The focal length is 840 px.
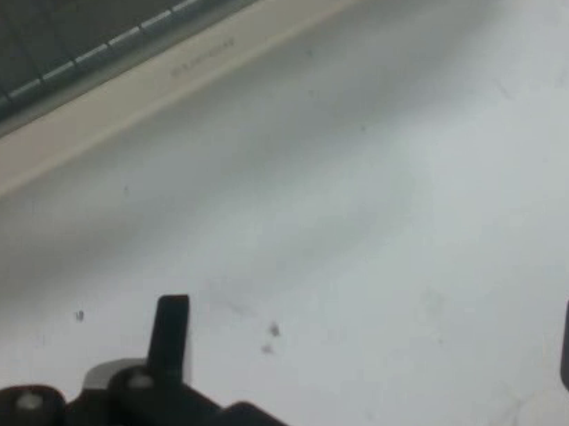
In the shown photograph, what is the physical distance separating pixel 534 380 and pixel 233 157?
0.220m

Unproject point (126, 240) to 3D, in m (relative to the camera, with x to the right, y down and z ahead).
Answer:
(-0.098, 0.017, 0.520)

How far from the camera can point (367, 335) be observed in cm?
49.7

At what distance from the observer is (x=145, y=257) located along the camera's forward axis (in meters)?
0.516

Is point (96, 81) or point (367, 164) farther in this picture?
point (367, 164)

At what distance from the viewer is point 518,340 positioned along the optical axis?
495 millimetres

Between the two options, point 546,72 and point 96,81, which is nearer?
point 96,81

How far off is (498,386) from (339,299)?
0.100 metres

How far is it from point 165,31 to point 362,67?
0.144m

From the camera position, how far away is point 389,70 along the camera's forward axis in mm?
554

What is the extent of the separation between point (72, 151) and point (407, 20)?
0.239 m

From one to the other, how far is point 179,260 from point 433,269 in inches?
6.02

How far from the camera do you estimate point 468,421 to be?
481 millimetres

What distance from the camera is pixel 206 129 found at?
54.4 centimetres

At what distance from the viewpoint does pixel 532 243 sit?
51.3 cm

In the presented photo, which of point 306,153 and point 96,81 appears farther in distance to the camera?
point 306,153

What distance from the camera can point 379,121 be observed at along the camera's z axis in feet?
1.778

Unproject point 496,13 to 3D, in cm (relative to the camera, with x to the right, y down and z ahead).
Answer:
(14.0, -13.3, 56.5)

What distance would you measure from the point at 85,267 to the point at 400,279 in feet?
0.629

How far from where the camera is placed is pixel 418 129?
0.539 m

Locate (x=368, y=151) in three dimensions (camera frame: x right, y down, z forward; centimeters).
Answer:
(5.3, -3.9, 53.5)
